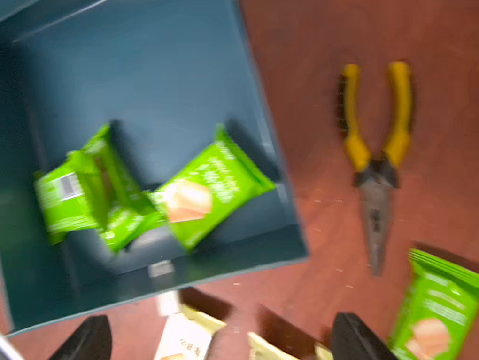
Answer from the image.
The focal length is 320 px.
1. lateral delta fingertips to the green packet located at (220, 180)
Left 0.5 centimetres
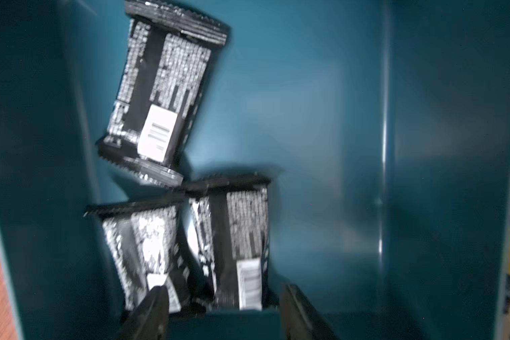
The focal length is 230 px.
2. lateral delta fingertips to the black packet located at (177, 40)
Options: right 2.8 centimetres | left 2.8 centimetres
left 2.8 centimetres
